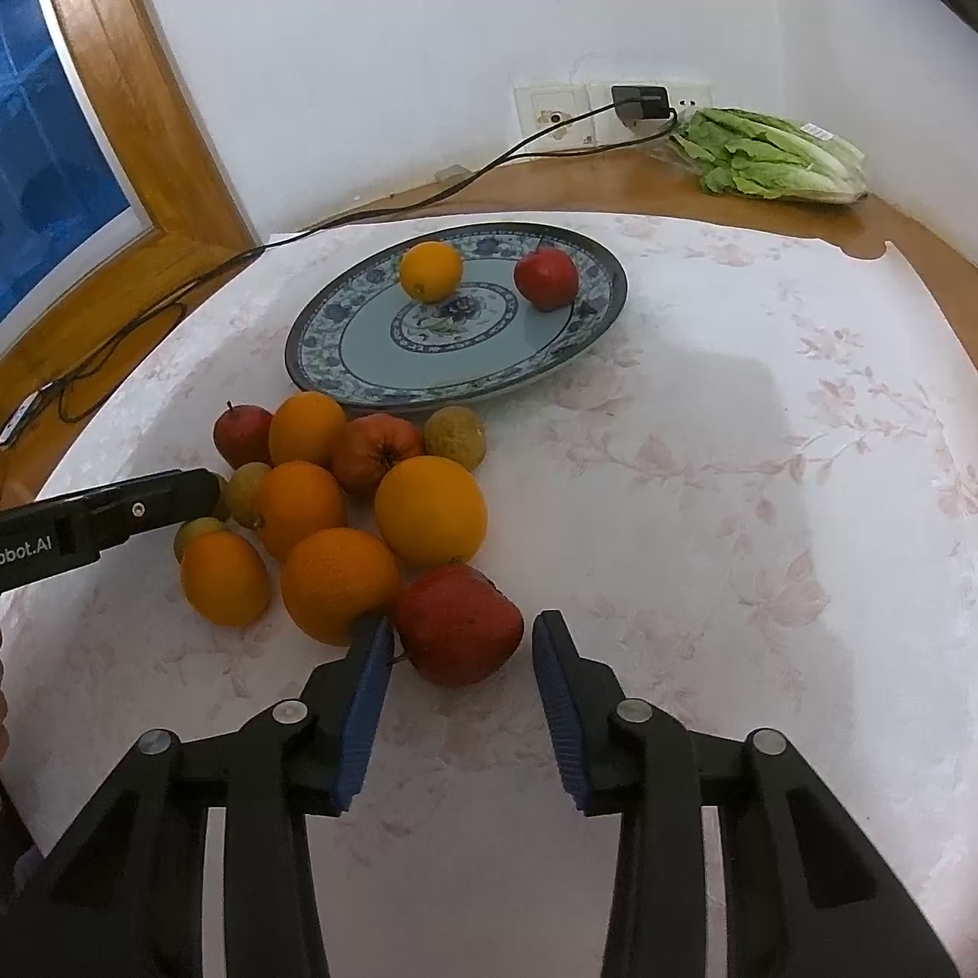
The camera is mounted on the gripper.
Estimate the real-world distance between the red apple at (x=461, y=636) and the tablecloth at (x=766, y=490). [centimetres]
11.4 centimetres
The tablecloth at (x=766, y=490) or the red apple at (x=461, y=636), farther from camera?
the tablecloth
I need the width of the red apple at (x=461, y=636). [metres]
0.030 metres
